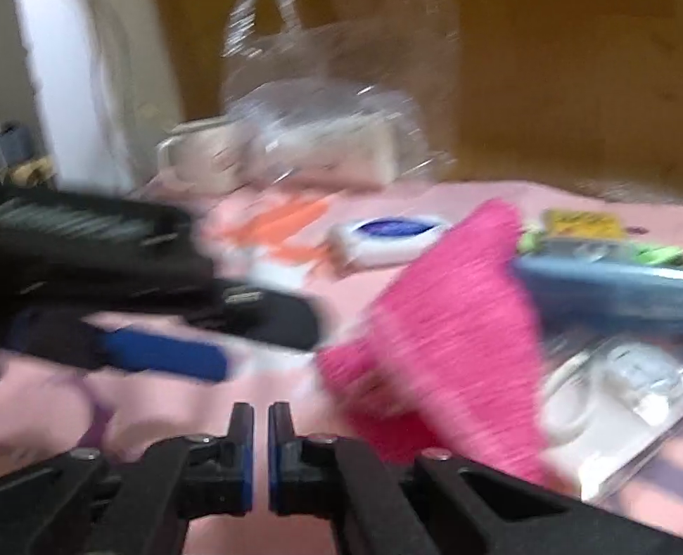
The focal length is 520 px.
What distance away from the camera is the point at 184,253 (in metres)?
0.123

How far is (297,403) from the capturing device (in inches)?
9.98

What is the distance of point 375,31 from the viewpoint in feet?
1.825

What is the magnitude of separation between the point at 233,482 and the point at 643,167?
0.558 metres

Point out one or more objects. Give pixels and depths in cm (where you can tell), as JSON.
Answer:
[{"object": "mug", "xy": [198, 160], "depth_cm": 59.2}, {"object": "pink towel", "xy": [450, 333]}]

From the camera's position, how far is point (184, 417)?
0.812 ft

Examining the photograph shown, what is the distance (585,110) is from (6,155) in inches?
31.46

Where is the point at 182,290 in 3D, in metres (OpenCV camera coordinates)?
(-0.039, 0.003, 0.126)

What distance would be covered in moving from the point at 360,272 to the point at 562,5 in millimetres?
358

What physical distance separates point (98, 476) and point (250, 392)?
0.624ft

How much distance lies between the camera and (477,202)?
1.608ft

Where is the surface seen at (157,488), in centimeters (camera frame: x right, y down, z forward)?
(-2.8, 3.3, 7.3)

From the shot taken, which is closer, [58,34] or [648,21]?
[648,21]

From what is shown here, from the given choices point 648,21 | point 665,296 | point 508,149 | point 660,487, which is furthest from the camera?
point 508,149

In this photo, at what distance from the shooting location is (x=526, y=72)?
0.511 metres

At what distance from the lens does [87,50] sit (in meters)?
0.735

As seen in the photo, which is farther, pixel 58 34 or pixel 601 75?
pixel 58 34

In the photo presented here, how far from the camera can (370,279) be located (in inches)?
14.48
